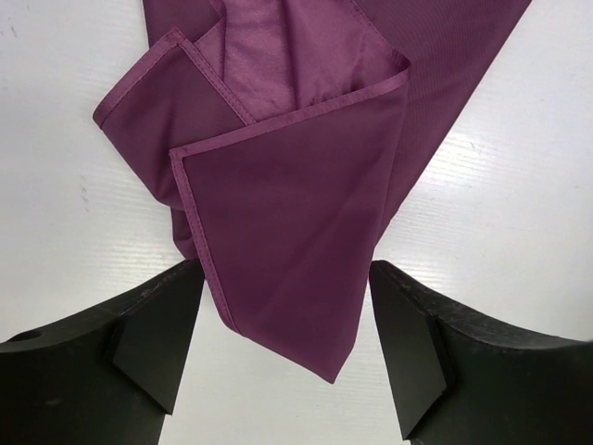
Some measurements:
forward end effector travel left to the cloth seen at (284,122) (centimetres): 13.3
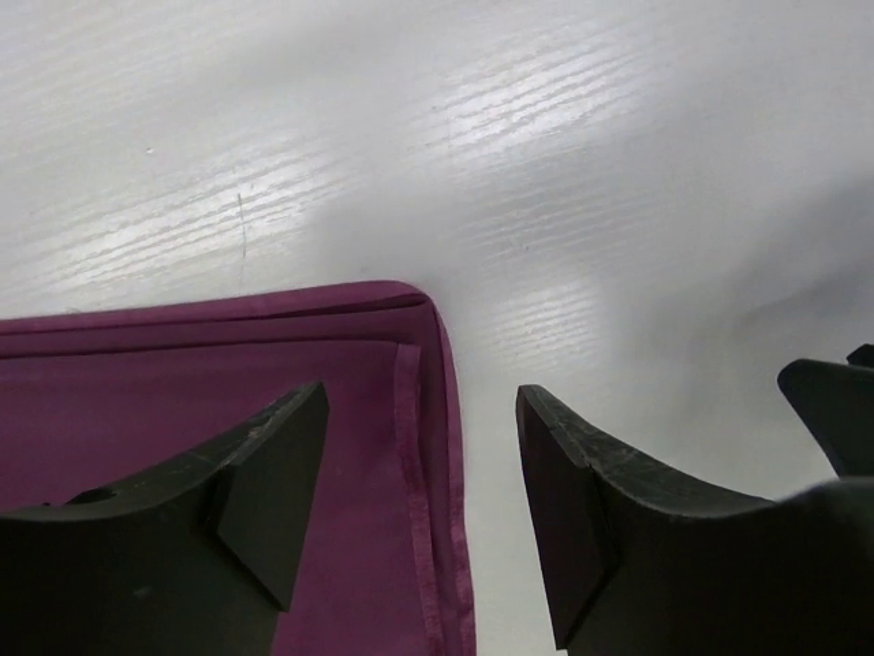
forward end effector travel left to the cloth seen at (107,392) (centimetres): 3.5
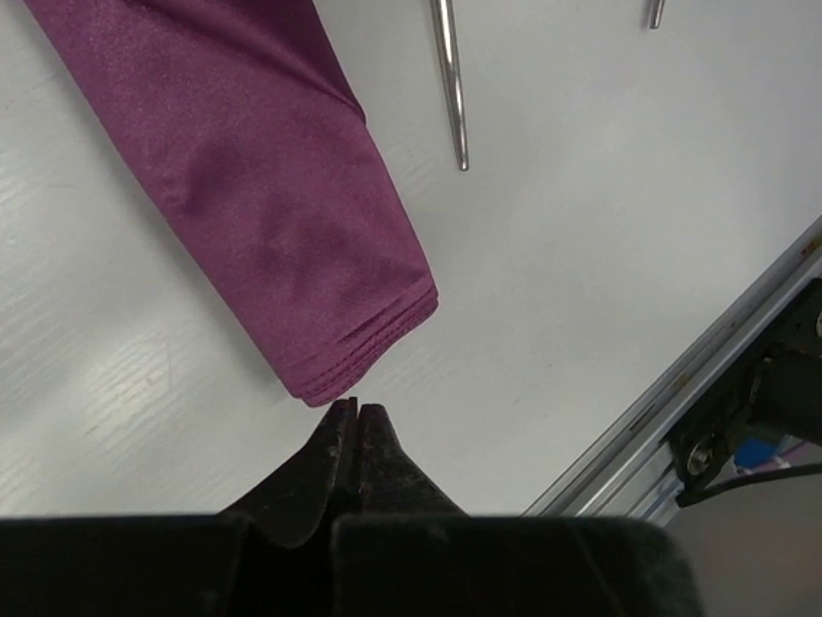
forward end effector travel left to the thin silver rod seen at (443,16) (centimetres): 17.5
